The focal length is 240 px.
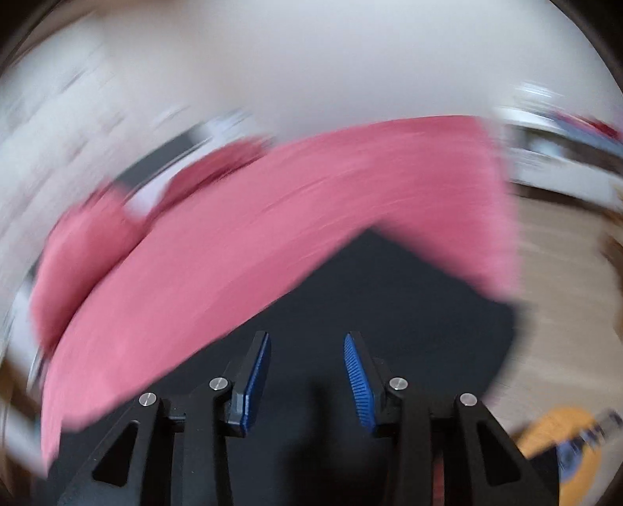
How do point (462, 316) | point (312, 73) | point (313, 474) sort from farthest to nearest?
point (312, 73) → point (462, 316) → point (313, 474)

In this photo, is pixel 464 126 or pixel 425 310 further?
pixel 464 126

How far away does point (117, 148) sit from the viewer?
1.304 meters

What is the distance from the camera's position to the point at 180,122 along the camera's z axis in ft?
5.722

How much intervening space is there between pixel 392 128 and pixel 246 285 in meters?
0.816

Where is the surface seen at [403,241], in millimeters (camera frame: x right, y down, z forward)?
(122, -16, 305)

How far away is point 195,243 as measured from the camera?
1.897 feet

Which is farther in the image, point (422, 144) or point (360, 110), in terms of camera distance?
point (360, 110)

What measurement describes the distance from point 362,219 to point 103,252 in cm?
108.0

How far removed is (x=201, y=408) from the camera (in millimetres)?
59

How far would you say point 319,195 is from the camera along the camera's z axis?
510 mm

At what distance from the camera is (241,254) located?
43.2 centimetres

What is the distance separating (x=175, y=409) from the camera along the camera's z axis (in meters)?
0.060

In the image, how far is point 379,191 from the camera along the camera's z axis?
1.433 feet

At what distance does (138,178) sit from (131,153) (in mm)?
248

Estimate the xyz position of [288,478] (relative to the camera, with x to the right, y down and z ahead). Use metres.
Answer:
(-0.017, 0.176, 0.127)

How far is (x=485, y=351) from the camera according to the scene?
15.3 centimetres

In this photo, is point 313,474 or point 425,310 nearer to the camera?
point 313,474

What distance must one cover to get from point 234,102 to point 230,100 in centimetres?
5.7

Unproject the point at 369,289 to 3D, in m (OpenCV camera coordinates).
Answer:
(0.064, 0.040, 0.261)

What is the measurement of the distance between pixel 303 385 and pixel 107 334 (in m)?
0.551

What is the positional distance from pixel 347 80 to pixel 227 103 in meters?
1.349

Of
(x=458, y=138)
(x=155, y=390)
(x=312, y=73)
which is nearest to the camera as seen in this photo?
(x=155, y=390)
